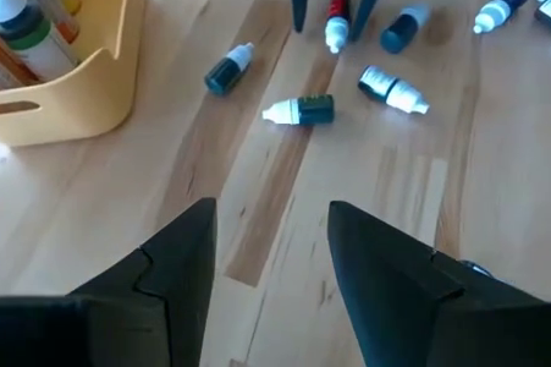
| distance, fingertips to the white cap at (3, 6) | 25 cm |
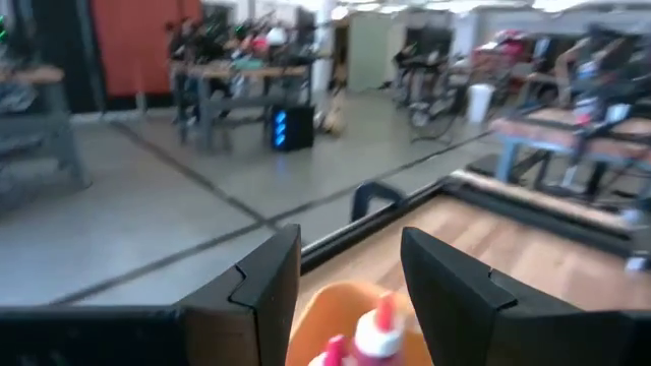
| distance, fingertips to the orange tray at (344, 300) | 19 cm |
